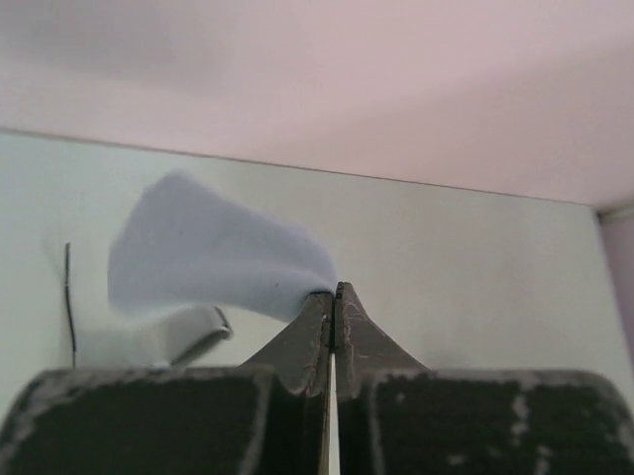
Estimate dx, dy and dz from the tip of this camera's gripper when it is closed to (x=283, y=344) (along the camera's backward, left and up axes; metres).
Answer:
(0.060, 0.013, -0.004)

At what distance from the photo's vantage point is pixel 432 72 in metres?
0.365

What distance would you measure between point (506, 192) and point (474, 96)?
0.334m

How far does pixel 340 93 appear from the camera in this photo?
0.389 metres

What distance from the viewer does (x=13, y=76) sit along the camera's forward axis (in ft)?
1.125

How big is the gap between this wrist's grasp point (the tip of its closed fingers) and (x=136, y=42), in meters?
0.266

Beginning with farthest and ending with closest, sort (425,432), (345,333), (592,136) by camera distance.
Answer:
(592,136)
(345,333)
(425,432)

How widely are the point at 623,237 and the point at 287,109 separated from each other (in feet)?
2.448

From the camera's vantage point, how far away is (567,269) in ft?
2.342

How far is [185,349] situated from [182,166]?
0.197m

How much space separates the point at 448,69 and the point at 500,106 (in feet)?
0.319

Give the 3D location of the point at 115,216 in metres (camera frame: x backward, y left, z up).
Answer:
(-0.436, 0.202, 0.021)

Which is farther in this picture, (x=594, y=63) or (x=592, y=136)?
(x=592, y=136)

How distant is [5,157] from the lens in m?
0.409

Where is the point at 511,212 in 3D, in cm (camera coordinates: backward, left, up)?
(-69.0, -32.4, 4.2)

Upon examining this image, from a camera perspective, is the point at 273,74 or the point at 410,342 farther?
the point at 410,342

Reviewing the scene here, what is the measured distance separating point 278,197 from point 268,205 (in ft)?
0.057

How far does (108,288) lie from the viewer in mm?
416

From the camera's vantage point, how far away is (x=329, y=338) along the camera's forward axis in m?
0.096

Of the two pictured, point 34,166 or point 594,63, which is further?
point 34,166

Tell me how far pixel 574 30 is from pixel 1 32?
0.417 meters

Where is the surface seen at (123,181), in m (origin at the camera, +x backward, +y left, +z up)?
(-0.448, 0.199, 0.058)

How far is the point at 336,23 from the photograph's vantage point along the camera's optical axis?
0.304m

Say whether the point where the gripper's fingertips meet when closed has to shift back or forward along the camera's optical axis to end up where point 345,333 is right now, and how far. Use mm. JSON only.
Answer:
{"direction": "back", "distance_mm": 55}

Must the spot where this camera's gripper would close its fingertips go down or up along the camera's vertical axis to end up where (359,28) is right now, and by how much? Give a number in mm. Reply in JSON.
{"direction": "up", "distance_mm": 172}

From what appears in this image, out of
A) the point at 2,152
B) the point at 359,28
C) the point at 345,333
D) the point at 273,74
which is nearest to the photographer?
the point at 345,333

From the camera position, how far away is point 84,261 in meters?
0.414
